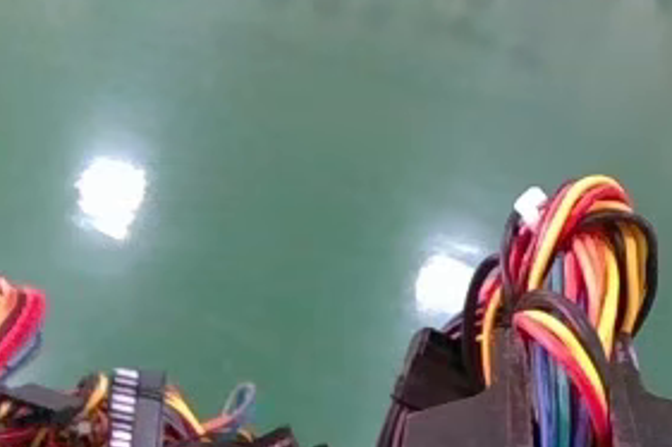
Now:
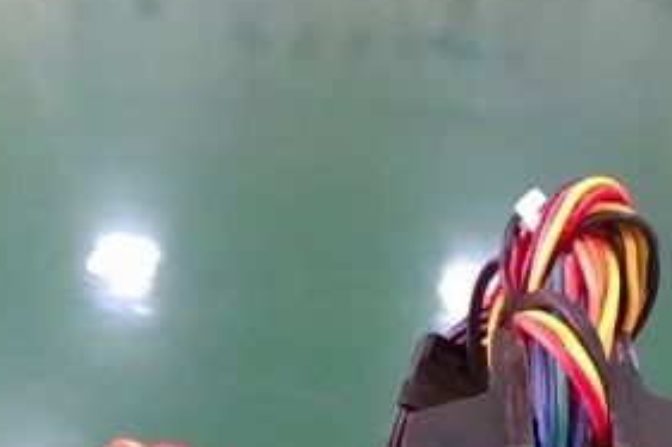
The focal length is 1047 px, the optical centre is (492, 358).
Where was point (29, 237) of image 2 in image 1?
[14, 142]
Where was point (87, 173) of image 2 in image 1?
[81, 91]
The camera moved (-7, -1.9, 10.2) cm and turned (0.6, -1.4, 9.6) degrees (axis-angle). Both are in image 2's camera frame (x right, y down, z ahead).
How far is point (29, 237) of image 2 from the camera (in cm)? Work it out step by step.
Same point in image 1: (14, 142)
Lens distortion: small
Without the rotation = (14, 142) rotated by (-0.6, 1.4, -9.6) degrees = (17, 235)
Parallax in x = 17 - 29 = -12 px
Pixels from centre = 17 - 492 = -475 px
Depth = (focal length * move right - pixels from centre * move ahead) / parallax = (1047 * (-7) - (-475) * 10.2) / (-12) = (-7329 - (-4845)) / (-12) = -2484 / (-12) = 207.0 cm
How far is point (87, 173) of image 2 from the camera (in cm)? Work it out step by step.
Same point in image 1: (81, 91)
Lens distortion: small
Without the rotation = (81, 91) rotated by (-0.6, 1.4, -9.6) degrees = (74, 174)
Parallax in x = 74 - 87 = -13 px
Pixels from centre = 74 - 492 = -418 px
Depth = (focal length * move right - pixels from centre * move ahead) / parallax = (1047 * (-7) - (-418) * 10.2) / (-13) = (-7329 - (-4263.6)) / (-13) = -3065.4 / (-13) = 235.8 cm
